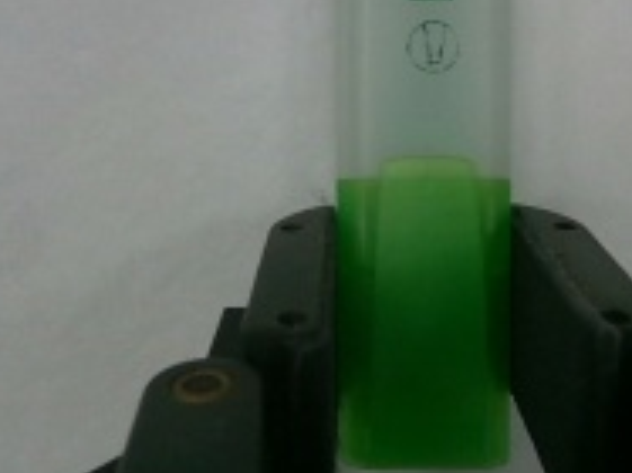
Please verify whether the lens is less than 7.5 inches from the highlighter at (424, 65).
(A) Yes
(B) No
(A)

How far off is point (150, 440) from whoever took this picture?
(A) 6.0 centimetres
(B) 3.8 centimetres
(A)

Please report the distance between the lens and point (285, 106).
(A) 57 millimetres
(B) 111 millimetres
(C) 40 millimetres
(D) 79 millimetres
(B)

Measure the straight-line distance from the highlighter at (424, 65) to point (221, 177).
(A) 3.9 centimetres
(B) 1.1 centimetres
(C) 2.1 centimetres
(A)

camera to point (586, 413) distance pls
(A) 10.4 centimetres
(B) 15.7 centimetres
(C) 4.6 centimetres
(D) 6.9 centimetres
(D)

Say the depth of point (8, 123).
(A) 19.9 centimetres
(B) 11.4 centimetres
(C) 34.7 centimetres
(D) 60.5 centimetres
(B)

